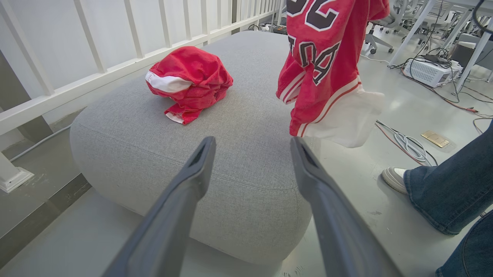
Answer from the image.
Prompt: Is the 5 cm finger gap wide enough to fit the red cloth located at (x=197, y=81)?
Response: No.

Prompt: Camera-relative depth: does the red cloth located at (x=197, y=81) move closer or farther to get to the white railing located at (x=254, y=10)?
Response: Farther.

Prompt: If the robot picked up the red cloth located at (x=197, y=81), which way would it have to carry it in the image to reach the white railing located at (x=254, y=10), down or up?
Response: Up.

